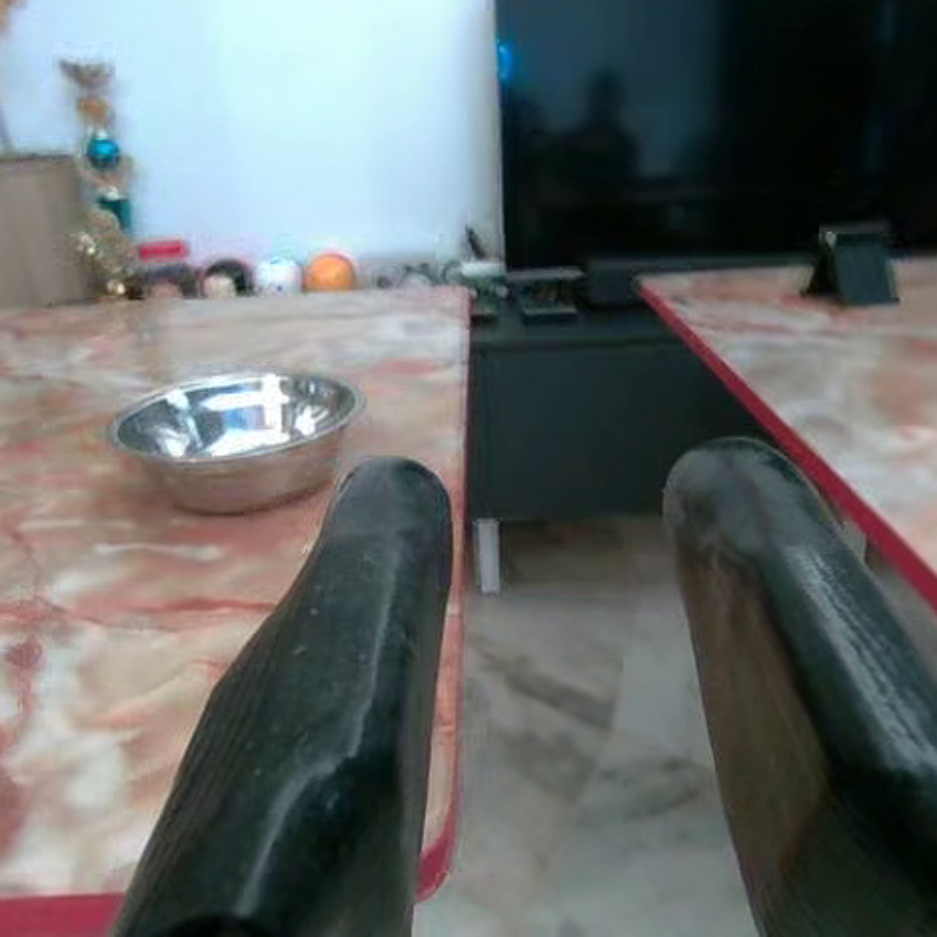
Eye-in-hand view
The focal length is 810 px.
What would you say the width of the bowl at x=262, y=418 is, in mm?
Approximately 127 millimeters.
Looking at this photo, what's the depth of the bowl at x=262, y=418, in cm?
Approximately 51.9 centimeters.
